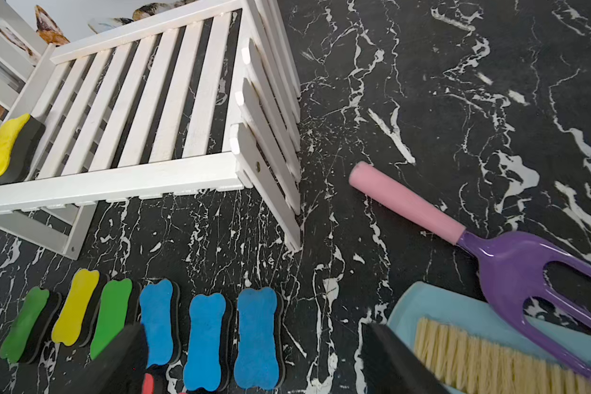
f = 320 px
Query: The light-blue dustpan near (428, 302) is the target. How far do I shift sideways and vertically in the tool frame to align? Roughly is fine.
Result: You'd move 5 inches right and 5 inches down.
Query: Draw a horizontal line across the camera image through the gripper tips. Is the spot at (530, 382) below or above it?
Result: In the camera image, the spot at (530, 382) is below the gripper tips.
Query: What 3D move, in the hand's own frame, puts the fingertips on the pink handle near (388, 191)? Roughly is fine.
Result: The fingertips will meet the pink handle near (388, 191) after a gripper-frame move of 5 inches right, 3 inches down and 7 inches forward.
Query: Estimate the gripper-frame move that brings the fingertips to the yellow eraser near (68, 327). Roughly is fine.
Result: The gripper should go 8 inches left, 8 inches down and 7 inches forward.
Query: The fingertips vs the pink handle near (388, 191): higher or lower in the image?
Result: The fingertips are lower in the image.
